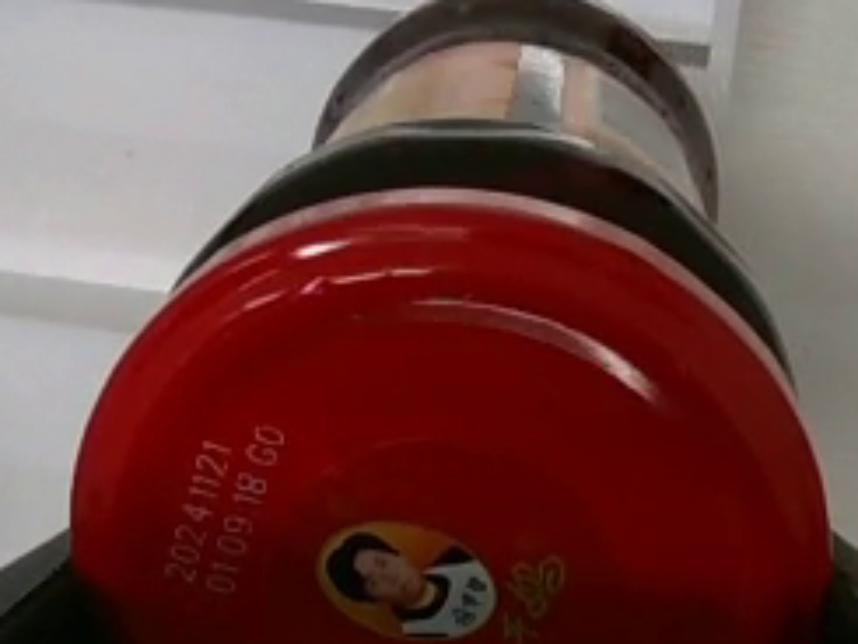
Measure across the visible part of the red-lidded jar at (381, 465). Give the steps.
Physical size ≈ 6.4 cm
Edge pixels: (79, 563), (772, 340)
Size in the image = √((772 - 79)² + (563 - 340)²) = 728 px
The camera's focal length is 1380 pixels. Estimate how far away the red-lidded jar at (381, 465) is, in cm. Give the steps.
Distance = focal length · physical size / size in the image = 1380 · 6.4 / 728 = 12.1 cm
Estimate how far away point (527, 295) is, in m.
0.11
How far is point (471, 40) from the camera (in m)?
0.19
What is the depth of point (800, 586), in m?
0.12
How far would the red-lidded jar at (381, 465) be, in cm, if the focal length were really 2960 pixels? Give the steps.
Distance = focal length · physical size / size in the image = 2960 · 6.4 / 728 = 26.0 cm
